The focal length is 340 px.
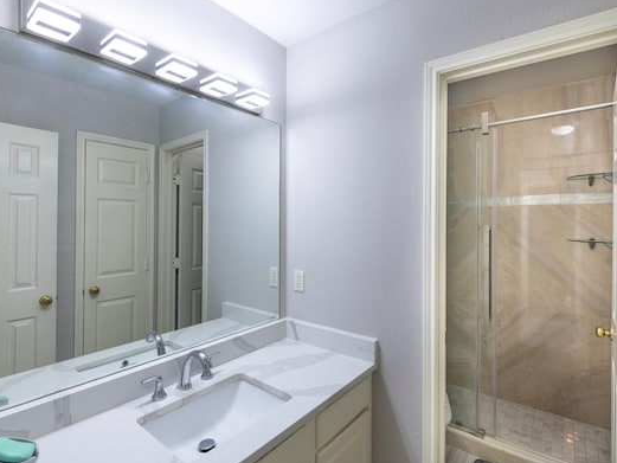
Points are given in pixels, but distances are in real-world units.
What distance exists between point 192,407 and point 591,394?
234 centimetres

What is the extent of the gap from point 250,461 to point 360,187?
114 centimetres

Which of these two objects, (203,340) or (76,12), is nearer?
(76,12)

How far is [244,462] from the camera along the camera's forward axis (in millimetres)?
879

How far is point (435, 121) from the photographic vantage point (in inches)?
54.0

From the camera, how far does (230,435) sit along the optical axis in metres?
1.21

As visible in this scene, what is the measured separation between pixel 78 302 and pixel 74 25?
0.88 m

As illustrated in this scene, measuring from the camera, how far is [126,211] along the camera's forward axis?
1.20 meters

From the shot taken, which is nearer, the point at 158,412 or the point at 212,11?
the point at 158,412

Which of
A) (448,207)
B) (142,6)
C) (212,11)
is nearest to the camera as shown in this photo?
(142,6)

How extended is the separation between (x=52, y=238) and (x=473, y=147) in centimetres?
194

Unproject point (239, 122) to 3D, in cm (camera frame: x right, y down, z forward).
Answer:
(-34, -54, 165)

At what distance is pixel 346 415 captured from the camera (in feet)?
4.42

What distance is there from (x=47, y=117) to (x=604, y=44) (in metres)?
1.80

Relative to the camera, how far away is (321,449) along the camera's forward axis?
1.19m

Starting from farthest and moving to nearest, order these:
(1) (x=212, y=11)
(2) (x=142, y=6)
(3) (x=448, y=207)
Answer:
(3) (x=448, y=207) > (1) (x=212, y=11) > (2) (x=142, y=6)

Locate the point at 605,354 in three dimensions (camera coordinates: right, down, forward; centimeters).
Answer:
(177, 74, 207)

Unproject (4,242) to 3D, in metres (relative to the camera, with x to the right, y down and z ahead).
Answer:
(-0.86, 0.03, 0.92)

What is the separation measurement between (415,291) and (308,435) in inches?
27.3

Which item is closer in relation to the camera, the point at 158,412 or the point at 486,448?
the point at 158,412

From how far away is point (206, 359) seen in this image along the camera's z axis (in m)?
1.32

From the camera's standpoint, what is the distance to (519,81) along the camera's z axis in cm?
187

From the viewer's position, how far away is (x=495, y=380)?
2.12m
